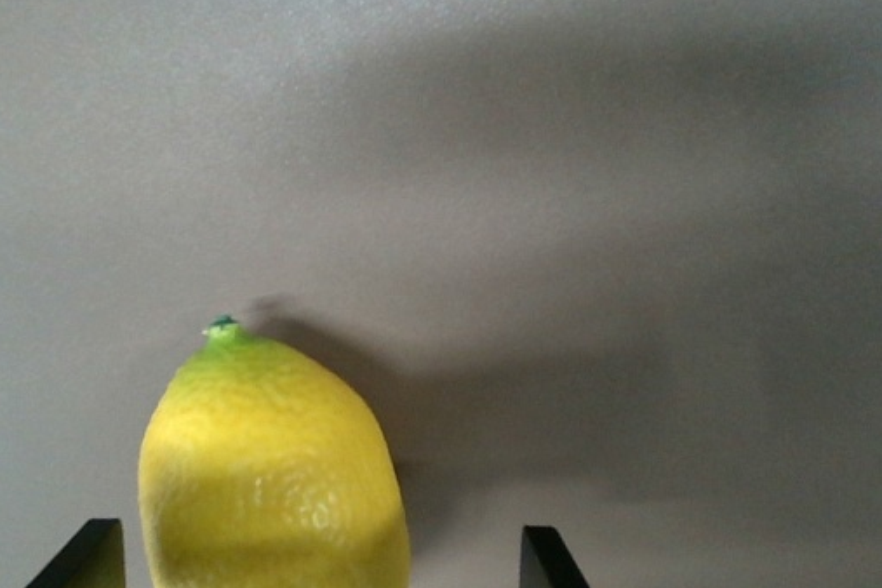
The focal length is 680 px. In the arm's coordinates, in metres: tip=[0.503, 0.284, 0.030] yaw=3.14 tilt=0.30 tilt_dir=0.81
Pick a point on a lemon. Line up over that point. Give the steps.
Lemon: at (273, 507)
Where the gripper would land: (323, 558)
Offset right in the picture: about -0.004 m
Offset up in the picture: about 0.027 m
Picture right, in the arm's axes = (cos(yaw), sin(yaw)) = (cos(3.14), sin(3.14)) = (-1.000, 0.002)
Picture up, in the arm's axes = (-sin(yaw), cos(yaw)) = (-0.002, -1.000)
Move = offset right * picture right + offset up * picture up = -0.004 * (-1.000, 0.002) + 0.027 * (-0.002, -1.000) = (0.004, -0.027) m
Goal = tip + move = (0.503, 0.284) + (0.004, -0.027) = (0.507, 0.257) m
Length of the move = sqrt(0.004^2 + (-0.027)^2) = 0.027 m
Lined up already (within 0.02 m)? 0.027 >= 0.02, so no
